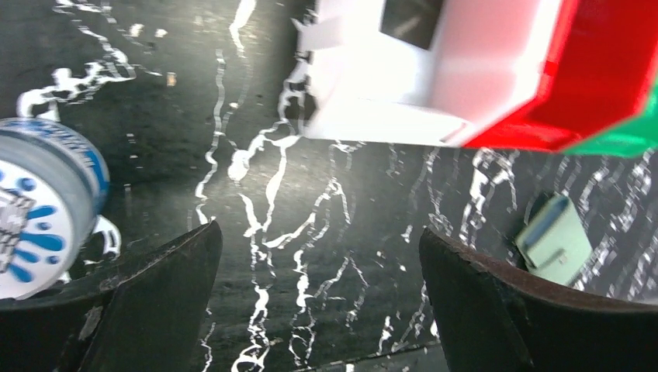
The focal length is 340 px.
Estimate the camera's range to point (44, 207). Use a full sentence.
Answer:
Looking through the camera, point (44, 207) is about 124 millimeters away.
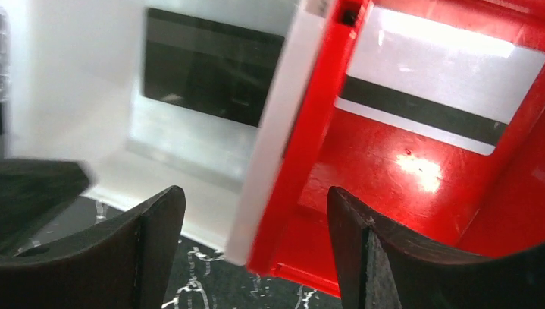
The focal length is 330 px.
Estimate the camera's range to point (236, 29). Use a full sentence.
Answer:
Looking through the camera, point (236, 29) is about 183 millimeters away.
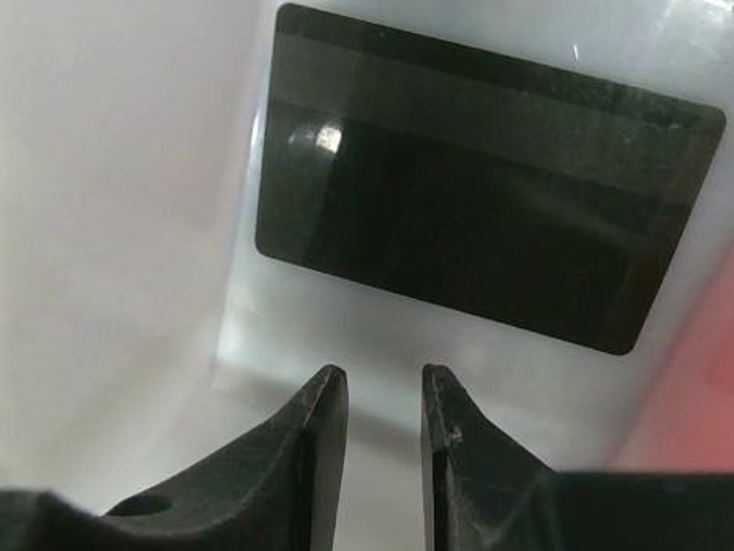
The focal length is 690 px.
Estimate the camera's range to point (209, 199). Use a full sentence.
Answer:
Looking through the camera, point (209, 199) is about 145 millimeters away.
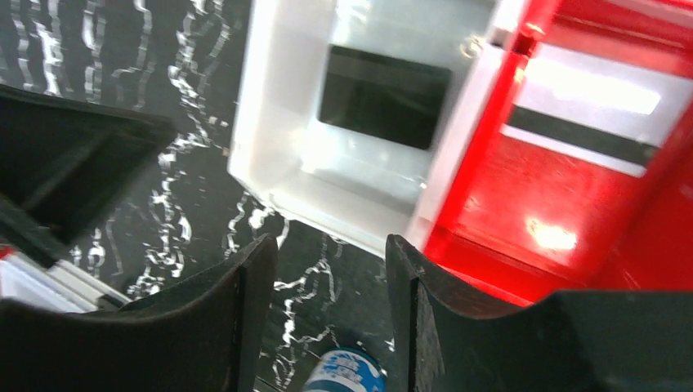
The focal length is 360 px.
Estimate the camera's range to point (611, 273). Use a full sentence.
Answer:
Looking through the camera, point (611, 273) is about 217 millimeters away.
